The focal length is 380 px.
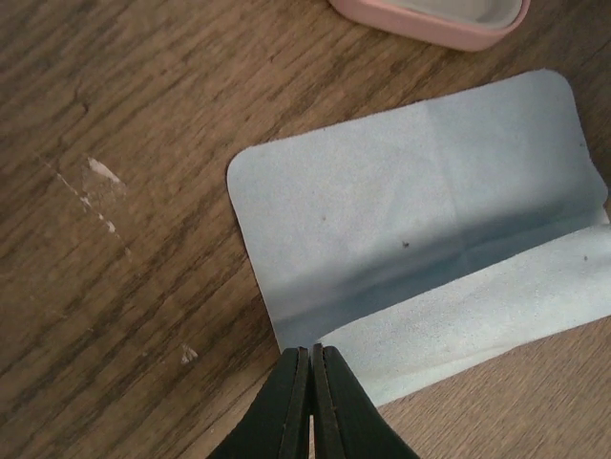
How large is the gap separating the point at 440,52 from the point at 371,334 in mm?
103

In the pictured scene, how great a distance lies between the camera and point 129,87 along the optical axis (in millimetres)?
117

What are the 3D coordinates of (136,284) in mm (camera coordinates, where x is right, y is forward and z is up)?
(-54, 117, -16)

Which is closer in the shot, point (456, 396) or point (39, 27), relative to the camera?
point (39, 27)

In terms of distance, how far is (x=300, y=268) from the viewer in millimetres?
126

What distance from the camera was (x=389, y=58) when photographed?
0.13 metres

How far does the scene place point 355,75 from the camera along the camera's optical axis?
0.13m

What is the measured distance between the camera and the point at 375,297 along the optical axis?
0.13m

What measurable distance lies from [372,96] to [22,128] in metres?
0.11

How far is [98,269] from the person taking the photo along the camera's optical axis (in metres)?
0.12

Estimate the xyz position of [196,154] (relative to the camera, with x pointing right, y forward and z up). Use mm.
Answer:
(-37, 121, 25)

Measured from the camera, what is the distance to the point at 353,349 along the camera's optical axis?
110 millimetres

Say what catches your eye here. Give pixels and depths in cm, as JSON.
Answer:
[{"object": "light blue cloth", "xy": [420, 219], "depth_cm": 13.2}, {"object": "open pink case", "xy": [449, 33], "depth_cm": 12.2}]

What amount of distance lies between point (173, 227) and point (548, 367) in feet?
0.48

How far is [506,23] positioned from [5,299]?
0.18 meters

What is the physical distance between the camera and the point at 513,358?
0.14 metres

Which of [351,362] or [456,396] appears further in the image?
[456,396]
